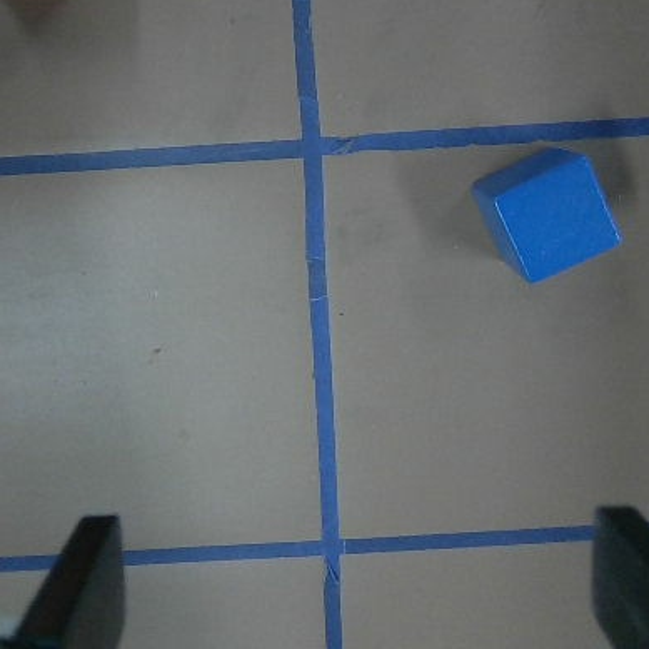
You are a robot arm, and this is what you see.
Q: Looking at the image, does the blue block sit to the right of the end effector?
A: yes
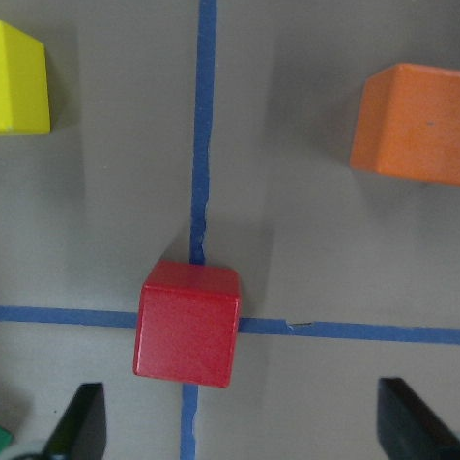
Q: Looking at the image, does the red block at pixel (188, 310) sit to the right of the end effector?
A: no
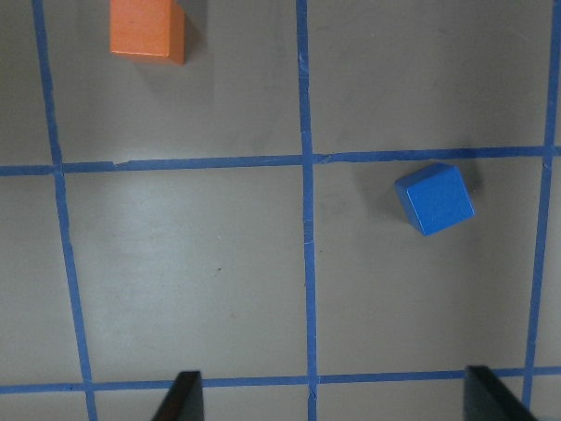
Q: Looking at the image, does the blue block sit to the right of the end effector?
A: yes
